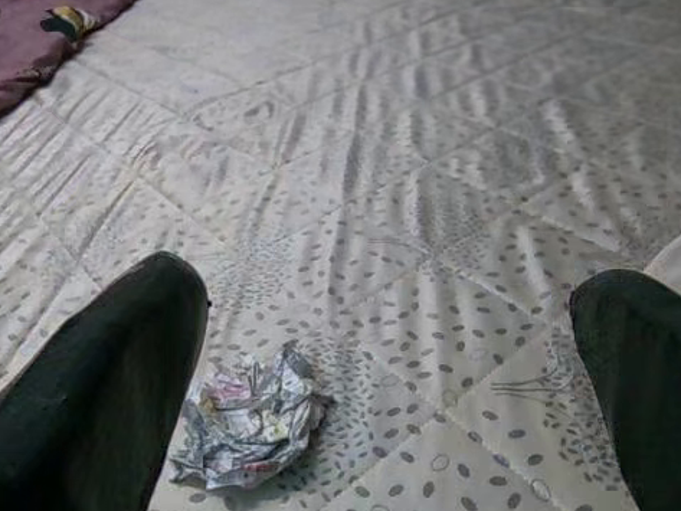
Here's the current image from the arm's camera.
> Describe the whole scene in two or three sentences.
A ball of crumpled printed paper lies on a pale quilted fabric surface patterned with small grey ovals. Two dark gripper fingers reach in from the lower left and lower right. Part of a purple cloth with a yellowish and dark design is visible in the top left corner.
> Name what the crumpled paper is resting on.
A pale quilted fabric with grey spots
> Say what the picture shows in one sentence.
The picture shows a crumpled piece of printed paper on a light, spotted quilted surface, between two dark gripper fingers.
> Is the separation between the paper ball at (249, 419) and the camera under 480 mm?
Yes
